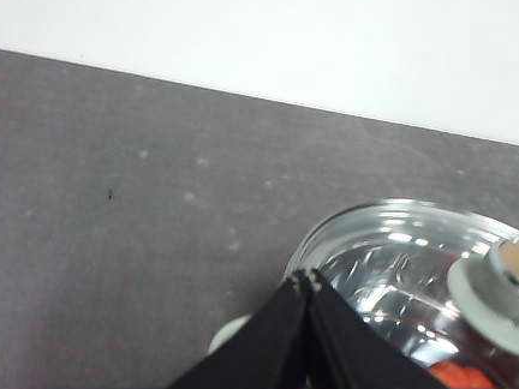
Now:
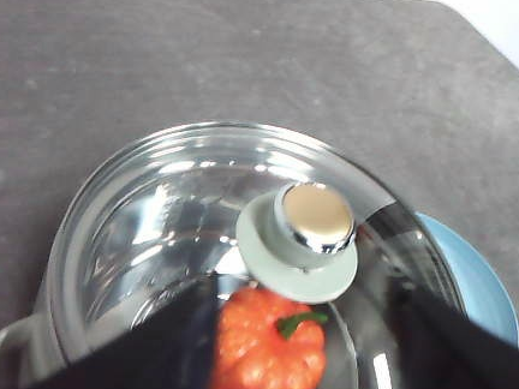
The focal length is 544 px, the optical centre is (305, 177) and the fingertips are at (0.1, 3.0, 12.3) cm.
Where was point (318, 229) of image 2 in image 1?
out of view
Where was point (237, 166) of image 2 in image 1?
[445, 250]
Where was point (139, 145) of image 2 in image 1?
[362, 208]
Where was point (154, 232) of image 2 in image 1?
[363, 302]
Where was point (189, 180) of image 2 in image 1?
[401, 257]
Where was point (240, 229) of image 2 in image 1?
[452, 280]
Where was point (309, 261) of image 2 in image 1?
out of view
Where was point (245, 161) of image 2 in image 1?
[453, 247]
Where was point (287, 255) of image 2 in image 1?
[500, 301]
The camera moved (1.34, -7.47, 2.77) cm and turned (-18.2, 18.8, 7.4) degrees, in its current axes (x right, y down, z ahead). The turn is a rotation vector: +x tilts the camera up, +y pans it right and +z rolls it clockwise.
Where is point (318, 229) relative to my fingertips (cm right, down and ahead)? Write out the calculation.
Match in image 1: out of view, so can't triangulate
Estimated depth ≈ 26.9 cm
Right of the camera = (x - centre x) · depth / focal length = (318 - 305) · 26.9 / 544 = 0.6 cm
Down from the camera = (y - centre y) · depth / focal length = (229 - 177) · 26.9 / 544 = 2.6 cm
From the fingertips = (right, down, depth) - fingertips = (0.6, 2.6, 26.9) - (0.1, 3.0, 12.3) = (0.5, -0.4, 14.6) cm
Would the fingertips close on that exact spot? no
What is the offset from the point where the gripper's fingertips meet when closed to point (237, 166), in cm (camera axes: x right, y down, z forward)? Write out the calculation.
Match in image 1: (445, 250)
Lens distortion: small
With the camera's turn undone = (445, 250) rotated by (18.2, -18.8, -7.4) degrees = (260, 68)
Disparity in y = 68 - 166 = -98 px
Pixels from centre = 68 - 177 = -109 px
Depth = (focal length · move down - pixels from centre · move ahead) / disparity = (544 · (-7.47) - (-109) · 2.77) / (-98) = (-4063.68 - (-301.93)) / (-98) = -3761.75 / (-98) = 38.4 cm
Right of the camera = (x - centre x) · depth / focal length = (237 - 305) · 38.4 / 544 = -4.8 cm
Down from the camera = (y - centre y) · depth / focal length = (166 - 177) · 38.4 / 544 = -0.8 cm
From the fingertips = (right, down, depth) - fingertips = (-4.8, -0.8, 38.4) - (0.1, 3.0, 12.3) = (-4.9, -3.8, 26.1) cm
Would the fingertips close on that exact spot? no
